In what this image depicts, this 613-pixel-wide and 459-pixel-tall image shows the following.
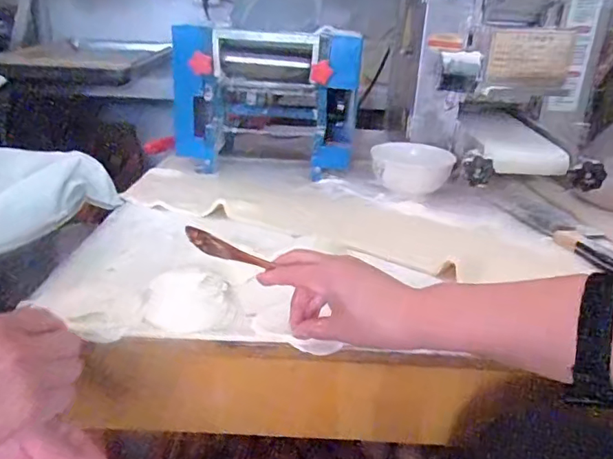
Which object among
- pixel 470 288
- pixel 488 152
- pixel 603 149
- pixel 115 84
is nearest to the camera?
pixel 470 288

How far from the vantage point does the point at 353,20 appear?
4.430ft

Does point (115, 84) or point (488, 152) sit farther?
point (115, 84)

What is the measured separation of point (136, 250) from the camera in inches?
25.93

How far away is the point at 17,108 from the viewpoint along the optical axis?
47.21 inches

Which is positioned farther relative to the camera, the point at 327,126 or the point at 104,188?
the point at 327,126

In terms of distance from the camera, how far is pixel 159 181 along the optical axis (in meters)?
0.879

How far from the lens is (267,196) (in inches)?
32.90

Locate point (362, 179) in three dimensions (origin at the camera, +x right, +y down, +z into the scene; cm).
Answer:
(10.2, -9.2, 94.2)

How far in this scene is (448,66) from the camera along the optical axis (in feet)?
2.600

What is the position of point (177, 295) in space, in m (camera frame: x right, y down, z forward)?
(-0.134, 0.069, 0.532)

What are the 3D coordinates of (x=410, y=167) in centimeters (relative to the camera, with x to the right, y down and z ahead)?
(16.9, -10.1, 83.1)

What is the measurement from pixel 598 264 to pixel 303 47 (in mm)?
547

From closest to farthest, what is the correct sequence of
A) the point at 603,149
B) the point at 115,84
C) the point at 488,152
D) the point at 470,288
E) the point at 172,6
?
the point at 470,288 → the point at 488,152 → the point at 603,149 → the point at 115,84 → the point at 172,6

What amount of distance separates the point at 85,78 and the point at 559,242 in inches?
41.21

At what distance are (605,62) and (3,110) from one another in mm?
1289

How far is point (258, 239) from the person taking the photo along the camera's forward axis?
706mm

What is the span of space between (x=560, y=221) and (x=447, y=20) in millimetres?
372

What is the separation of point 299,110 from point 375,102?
416 mm

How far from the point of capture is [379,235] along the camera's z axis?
2.369 ft

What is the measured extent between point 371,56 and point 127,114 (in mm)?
625

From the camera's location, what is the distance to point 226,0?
1.503m
